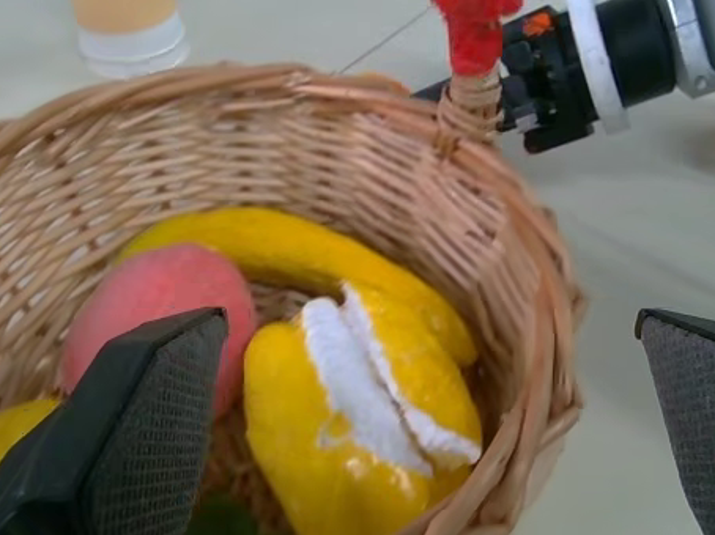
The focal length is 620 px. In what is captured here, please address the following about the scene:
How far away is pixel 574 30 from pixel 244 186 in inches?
5.86

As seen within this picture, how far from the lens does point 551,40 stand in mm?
262

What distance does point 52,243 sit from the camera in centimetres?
22.7

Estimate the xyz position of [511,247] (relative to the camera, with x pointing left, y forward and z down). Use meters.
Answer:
(-0.046, 0.186, -0.006)

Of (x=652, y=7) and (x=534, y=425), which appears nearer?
(x=534, y=425)

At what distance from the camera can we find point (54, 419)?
6.8 cm

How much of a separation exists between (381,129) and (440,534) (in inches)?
5.74

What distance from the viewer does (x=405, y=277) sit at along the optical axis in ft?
0.746

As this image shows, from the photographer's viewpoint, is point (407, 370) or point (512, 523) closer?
point (512, 523)

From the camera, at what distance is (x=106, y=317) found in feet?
0.639

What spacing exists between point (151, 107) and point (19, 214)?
0.188 feet

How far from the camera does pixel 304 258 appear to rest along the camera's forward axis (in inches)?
9.52

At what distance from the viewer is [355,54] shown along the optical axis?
0.434m

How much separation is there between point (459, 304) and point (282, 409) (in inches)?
3.00

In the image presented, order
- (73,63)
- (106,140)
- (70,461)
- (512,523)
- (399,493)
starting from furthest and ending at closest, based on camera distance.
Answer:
(73,63) > (106,140) > (399,493) > (512,523) > (70,461)

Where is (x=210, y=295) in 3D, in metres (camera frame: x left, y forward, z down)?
(0.047, 0.202, 0.009)

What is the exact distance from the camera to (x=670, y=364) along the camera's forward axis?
0.093 m

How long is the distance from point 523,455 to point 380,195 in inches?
5.23

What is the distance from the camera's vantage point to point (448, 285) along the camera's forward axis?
226 millimetres

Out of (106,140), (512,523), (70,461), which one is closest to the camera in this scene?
(70,461)

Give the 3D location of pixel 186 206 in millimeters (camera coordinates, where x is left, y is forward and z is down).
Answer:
(68, 252, -24)

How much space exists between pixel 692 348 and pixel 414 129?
13.8 centimetres

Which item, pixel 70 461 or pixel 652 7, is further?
pixel 652 7
